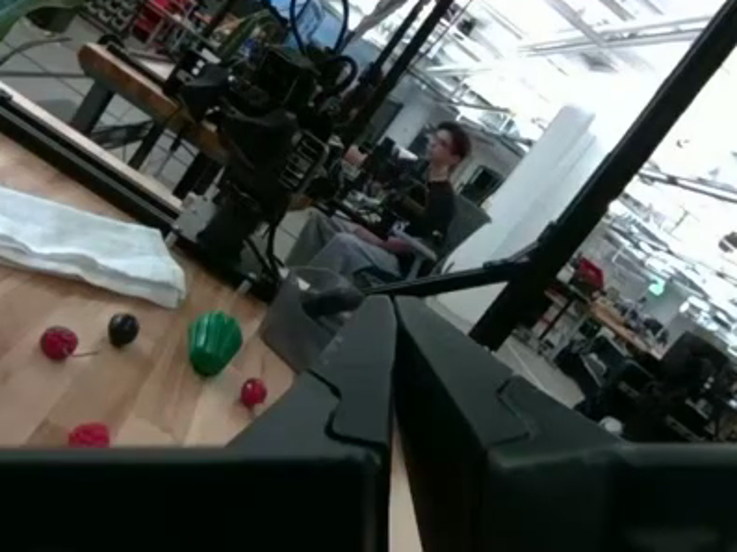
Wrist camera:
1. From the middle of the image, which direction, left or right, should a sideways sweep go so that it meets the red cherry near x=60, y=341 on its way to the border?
Left.
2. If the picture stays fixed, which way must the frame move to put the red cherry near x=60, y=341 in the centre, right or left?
Left.
